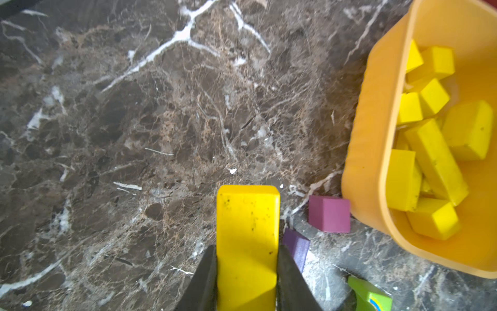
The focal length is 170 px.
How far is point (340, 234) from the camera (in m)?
0.201
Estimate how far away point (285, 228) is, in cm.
19.0
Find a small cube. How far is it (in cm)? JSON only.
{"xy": [328, 209], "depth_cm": 17.0}
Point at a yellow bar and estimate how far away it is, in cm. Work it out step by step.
Position in the image: (247, 204)
Endpoints: (216, 248), (277, 248)
Apparent size = 277 − 216 = 61 px
Real size ≈ 2.9 cm
Distance from the camera = focal length × real size ÷ apparent size = 170 × 2.9 ÷ 61 = 8.1 cm
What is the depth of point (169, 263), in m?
0.169
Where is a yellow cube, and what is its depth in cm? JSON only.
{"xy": [433, 220], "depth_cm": 18.6}
